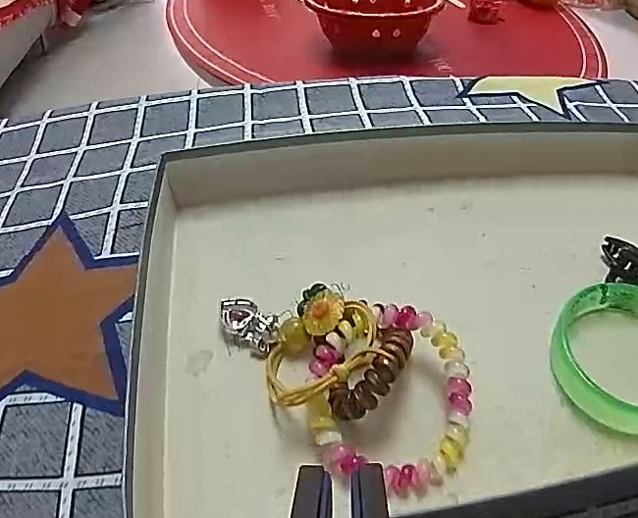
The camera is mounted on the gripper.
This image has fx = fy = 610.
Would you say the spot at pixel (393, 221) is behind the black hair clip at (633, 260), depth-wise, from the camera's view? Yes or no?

yes

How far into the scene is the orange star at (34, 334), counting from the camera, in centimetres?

I'd estimate 27 centimetres.

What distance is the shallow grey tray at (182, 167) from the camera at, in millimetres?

Approximately 317 millimetres.

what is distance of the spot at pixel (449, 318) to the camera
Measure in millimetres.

I'd say 260 millimetres.

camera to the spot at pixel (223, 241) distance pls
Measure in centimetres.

That's 31 centimetres.

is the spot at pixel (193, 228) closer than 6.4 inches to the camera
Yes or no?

no

